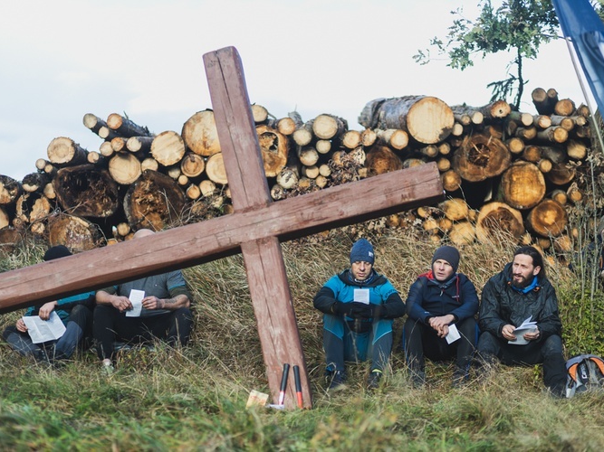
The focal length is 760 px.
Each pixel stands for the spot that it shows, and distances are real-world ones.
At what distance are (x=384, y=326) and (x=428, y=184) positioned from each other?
1931mm

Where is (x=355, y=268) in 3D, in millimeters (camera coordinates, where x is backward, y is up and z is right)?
(-5861, -333, 414)

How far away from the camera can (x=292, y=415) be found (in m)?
3.92

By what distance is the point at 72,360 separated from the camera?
19.5 feet

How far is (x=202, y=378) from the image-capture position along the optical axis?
5.19 m

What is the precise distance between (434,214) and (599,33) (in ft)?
13.0

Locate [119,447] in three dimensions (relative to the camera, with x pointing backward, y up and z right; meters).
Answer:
(-3.17, -0.93, -0.77)

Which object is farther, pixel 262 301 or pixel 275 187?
pixel 275 187

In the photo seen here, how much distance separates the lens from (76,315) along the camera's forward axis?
6.17 metres

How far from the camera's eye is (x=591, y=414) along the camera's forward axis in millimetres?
4643

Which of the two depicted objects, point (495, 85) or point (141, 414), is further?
point (495, 85)

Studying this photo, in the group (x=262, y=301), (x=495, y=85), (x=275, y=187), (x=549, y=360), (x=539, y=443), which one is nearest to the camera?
(x=539, y=443)

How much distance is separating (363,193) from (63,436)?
78.1 inches

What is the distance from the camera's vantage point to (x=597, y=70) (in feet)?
15.7

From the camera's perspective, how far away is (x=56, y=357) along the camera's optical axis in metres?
5.93

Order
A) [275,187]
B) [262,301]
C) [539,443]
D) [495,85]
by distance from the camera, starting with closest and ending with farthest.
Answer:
[539,443] < [262,301] < [275,187] < [495,85]

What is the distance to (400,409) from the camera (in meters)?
4.18

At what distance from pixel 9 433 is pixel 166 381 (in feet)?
5.19

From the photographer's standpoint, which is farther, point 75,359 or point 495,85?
point 495,85

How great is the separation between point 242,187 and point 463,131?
480cm

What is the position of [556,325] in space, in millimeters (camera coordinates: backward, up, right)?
(-5646, -748, 1903)

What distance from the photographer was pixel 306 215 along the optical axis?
4.24 m

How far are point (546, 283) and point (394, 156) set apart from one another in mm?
3103
